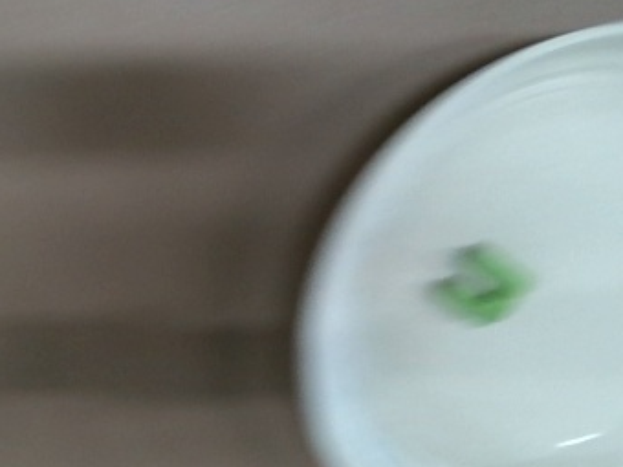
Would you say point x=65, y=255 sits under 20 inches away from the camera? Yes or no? yes
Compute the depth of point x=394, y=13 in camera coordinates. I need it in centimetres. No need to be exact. about 23 centimetres
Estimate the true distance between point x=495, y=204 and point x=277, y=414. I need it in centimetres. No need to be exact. about 11 centimetres
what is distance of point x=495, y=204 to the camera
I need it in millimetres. about 252 millimetres
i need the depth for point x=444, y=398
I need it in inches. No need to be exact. about 11 inches
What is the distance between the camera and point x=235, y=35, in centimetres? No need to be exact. about 22 centimetres
